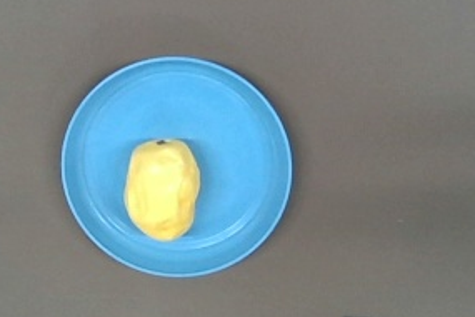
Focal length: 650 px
If a lid made to fit the blue plate at (185, 99) were put over the lumpy yellow potato, would it be too small? no
A case fits the blue plate at (185, 99) snugly. Would there be room to spare if the lumpy yellow potato were put in it instead? yes
In a horizontally flipped print of this photo, which half, left or right, should you tell a friend to check for the lumpy yellow potato? right
If this photo were printed on thin paper, held up to a light and viewed from the back, on which side would the lumpy yellow potato be: right or left? right
